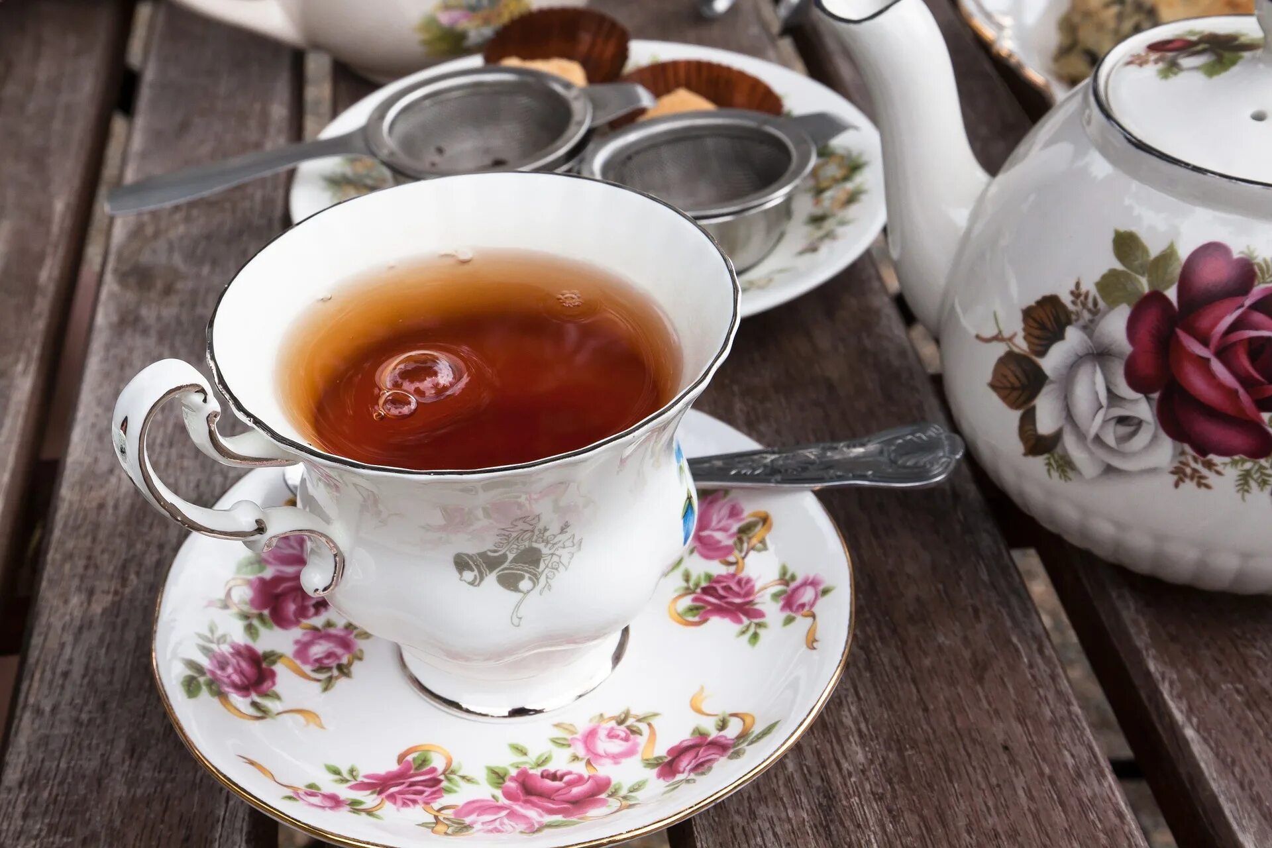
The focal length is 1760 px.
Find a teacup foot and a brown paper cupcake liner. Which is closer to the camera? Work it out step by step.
Teacup foot: at (515, 680), depth ≈ 31.7 cm
Brown paper cupcake liner: at (706, 85), depth ≈ 47.3 cm
Compare the depths: 31.7 < 47.3
Closer to the camera: teacup foot
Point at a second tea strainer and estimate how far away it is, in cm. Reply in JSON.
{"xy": [430, 135], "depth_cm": 45.7}
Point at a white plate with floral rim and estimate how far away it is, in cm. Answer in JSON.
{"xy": [814, 212], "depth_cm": 42.9}
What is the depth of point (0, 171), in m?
0.454
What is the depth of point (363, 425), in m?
0.313
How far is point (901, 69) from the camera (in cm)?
34.2
